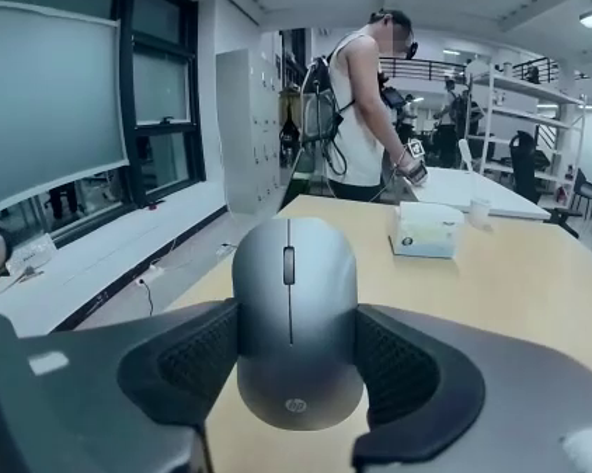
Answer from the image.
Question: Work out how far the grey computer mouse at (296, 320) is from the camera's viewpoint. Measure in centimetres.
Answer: About 8.9 cm.

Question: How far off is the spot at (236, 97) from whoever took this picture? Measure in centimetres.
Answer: It's about 186.9 cm away.

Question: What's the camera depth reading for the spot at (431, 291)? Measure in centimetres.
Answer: It's about 32.9 cm away.

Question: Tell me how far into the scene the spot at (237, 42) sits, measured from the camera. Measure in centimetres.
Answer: Approximately 198.5 cm.

